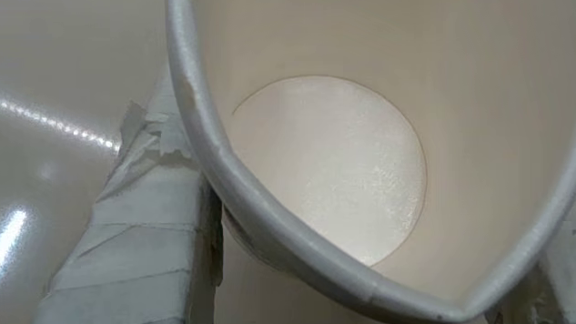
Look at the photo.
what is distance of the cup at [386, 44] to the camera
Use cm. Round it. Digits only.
16

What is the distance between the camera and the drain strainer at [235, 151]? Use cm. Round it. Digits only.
Not in the image.

